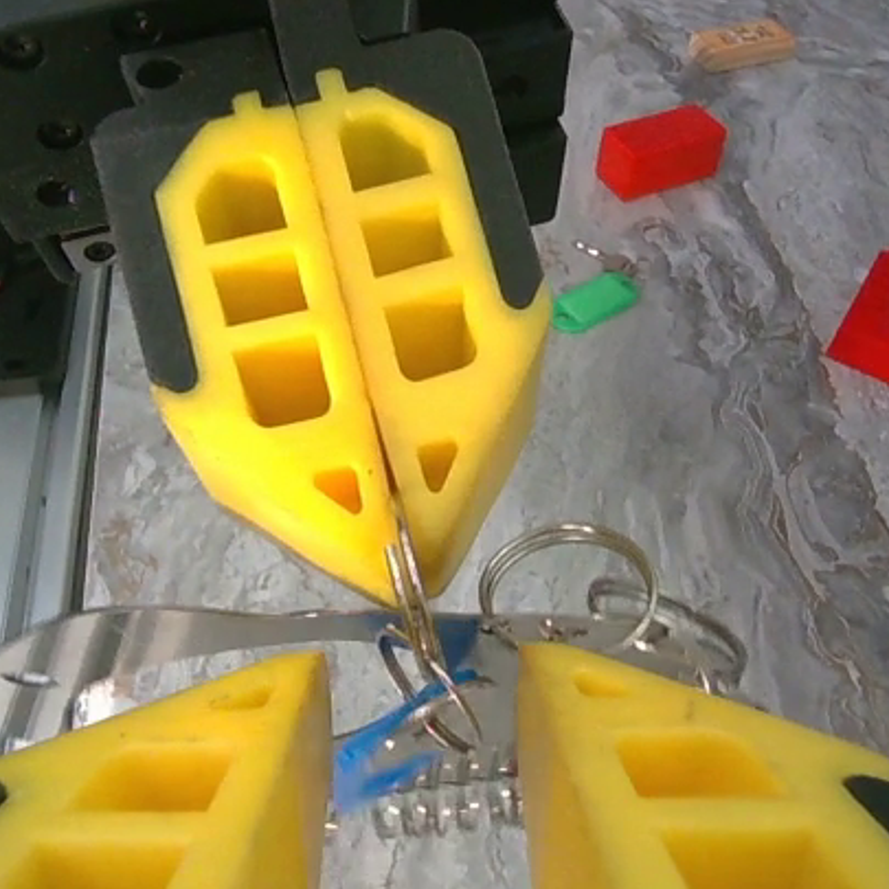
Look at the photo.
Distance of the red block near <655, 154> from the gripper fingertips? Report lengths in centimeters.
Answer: Close to 39.4 cm.
